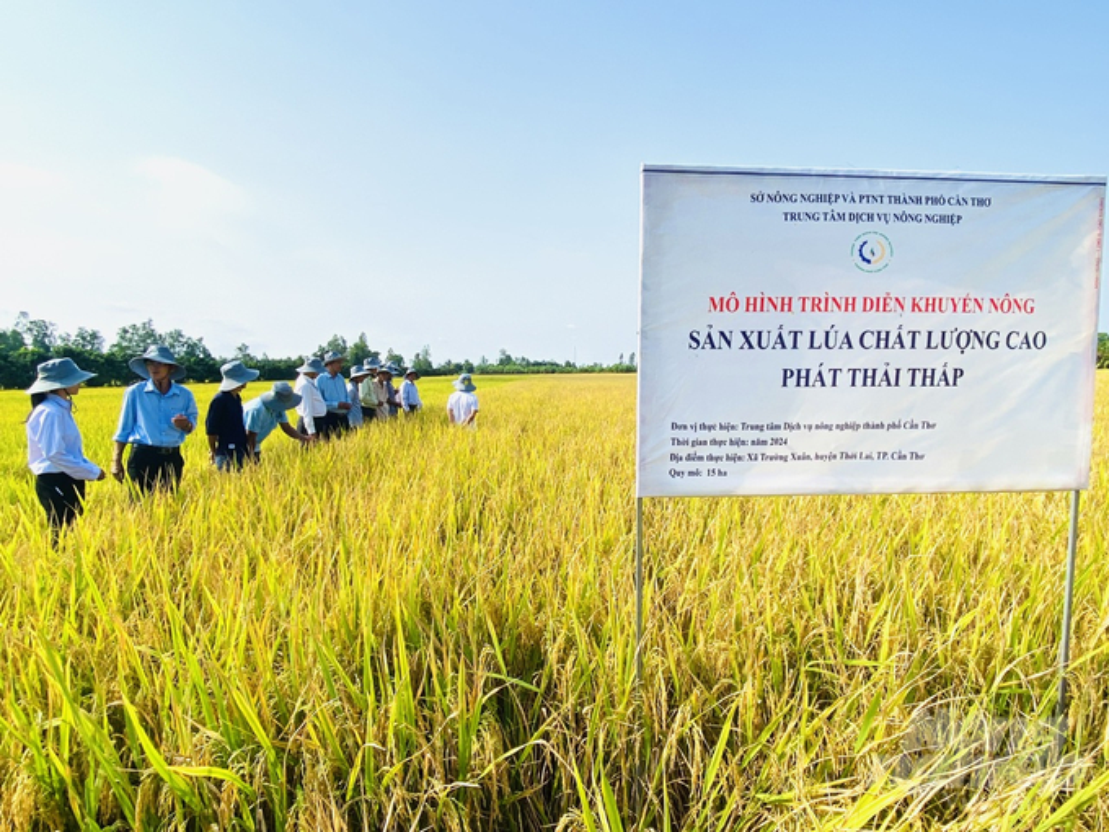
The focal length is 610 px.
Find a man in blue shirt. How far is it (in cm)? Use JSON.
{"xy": [154, 423], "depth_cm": 451.0}
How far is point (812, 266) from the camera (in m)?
2.163
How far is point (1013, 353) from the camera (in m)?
2.217
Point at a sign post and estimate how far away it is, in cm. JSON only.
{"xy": [866, 338], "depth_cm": 217.7}
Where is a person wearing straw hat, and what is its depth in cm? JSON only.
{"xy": [57, 444], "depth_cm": 368.1}
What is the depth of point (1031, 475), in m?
2.258
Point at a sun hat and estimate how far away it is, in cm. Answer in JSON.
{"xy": [57, 376], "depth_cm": 376.4}
